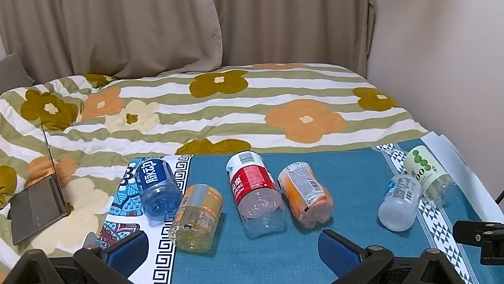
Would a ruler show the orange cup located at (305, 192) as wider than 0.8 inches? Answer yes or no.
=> Yes.
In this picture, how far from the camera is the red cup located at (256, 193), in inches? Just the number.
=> 13.7
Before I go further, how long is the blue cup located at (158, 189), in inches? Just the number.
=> 4.0
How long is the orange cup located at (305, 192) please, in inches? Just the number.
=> 3.8
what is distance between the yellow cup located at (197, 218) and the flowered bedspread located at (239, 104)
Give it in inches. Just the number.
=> 29.7
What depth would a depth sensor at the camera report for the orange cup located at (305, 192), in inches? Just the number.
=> 13.5
